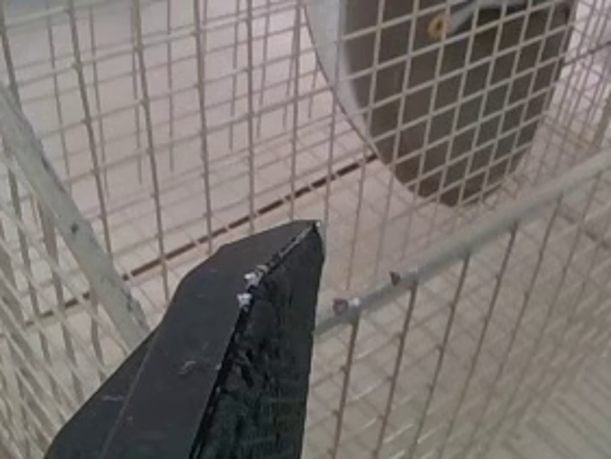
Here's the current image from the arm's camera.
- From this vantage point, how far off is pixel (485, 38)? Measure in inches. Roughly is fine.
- ~11 inches
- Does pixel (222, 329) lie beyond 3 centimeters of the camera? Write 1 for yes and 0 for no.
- 1
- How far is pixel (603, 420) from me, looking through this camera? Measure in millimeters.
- ~294 millimeters
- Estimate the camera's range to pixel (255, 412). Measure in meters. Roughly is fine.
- ~0.07 meters
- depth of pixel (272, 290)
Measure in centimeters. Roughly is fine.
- ~8 centimeters
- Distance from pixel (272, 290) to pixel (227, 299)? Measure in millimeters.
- ~7 millimeters
